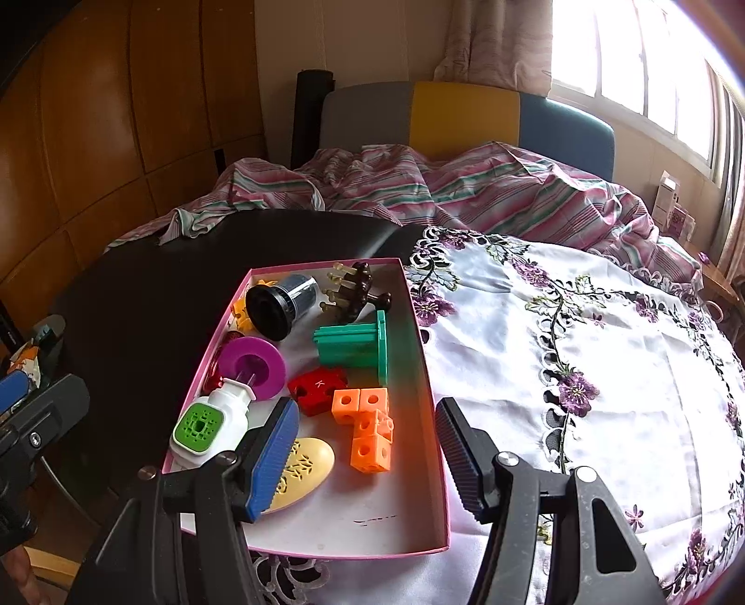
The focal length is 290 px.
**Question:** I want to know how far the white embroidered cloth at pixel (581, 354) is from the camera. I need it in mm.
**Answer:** about 256 millimeters

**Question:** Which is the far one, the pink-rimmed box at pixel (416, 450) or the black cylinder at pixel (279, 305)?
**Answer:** the black cylinder

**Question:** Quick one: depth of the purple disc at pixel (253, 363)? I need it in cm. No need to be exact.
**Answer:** about 22 centimeters

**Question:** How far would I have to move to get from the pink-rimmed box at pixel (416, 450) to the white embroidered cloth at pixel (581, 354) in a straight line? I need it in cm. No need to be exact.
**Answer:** about 23 centimeters

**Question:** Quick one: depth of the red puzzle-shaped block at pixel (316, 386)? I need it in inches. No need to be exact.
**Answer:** about 8 inches

